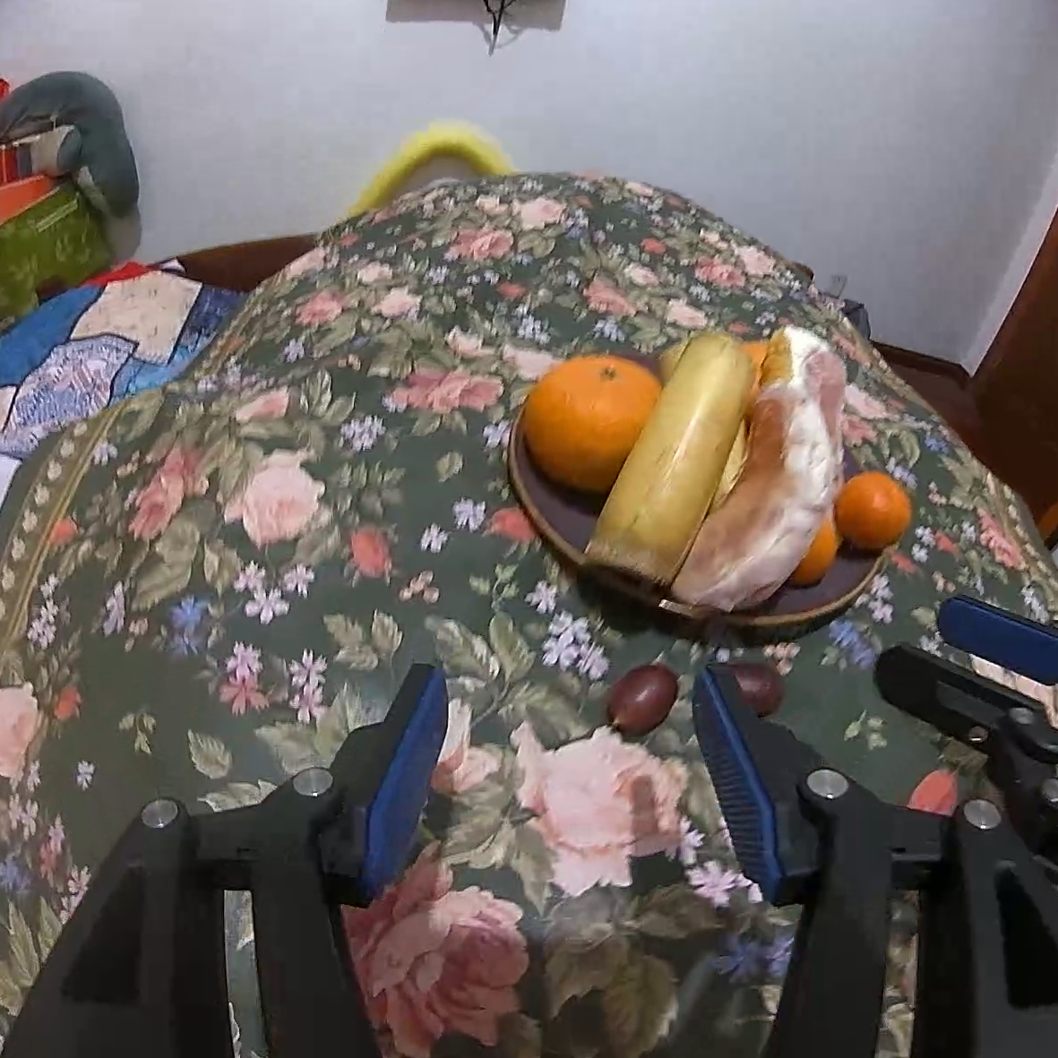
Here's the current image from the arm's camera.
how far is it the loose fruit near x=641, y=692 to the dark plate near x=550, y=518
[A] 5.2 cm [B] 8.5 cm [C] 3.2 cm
B

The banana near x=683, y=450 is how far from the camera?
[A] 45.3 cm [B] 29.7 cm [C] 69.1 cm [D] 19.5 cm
D

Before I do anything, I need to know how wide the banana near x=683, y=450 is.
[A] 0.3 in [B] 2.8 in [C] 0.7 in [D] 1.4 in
D

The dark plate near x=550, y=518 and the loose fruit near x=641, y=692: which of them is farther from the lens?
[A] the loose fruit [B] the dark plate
B

